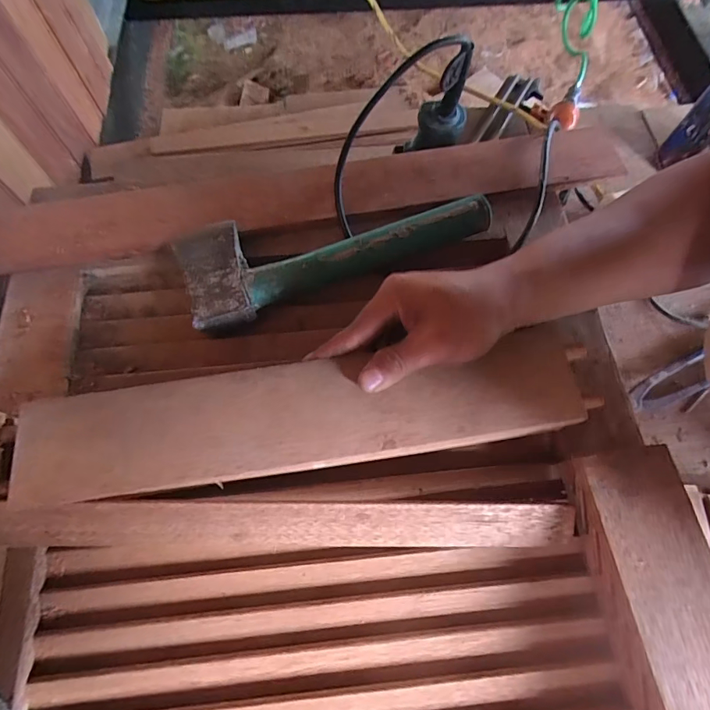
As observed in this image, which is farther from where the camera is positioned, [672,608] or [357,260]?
[357,260]

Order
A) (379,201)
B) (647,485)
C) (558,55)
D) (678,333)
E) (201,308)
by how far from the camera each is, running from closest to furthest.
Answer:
(647,485) < (201,308) < (379,201) < (678,333) < (558,55)

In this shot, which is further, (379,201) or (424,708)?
(379,201)

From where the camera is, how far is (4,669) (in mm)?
276

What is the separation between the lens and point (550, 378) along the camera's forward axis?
30.5cm

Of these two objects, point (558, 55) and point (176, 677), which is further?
point (558, 55)

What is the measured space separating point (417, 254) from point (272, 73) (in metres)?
1.937

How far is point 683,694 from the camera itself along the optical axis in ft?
0.784

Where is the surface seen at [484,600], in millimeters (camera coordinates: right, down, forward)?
(89, 169, 299)

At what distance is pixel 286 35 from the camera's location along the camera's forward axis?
192.1 centimetres

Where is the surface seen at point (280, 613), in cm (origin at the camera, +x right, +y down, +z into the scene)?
(-5.0, 17.5, 29.3)

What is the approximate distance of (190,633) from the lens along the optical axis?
289 mm

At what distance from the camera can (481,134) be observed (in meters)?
0.660

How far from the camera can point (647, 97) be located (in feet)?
6.758

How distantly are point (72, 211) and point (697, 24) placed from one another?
4.581 ft

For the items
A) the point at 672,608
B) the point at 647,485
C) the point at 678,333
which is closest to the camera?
the point at 672,608

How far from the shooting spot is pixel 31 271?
373mm

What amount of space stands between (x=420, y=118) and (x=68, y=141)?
18.66 inches

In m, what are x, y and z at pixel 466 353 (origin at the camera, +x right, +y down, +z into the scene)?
(0.073, -0.001, 0.281)

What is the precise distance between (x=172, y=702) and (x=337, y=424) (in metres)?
0.205

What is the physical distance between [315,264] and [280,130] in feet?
1.222

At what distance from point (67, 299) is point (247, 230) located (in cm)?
16.3

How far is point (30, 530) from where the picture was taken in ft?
0.925
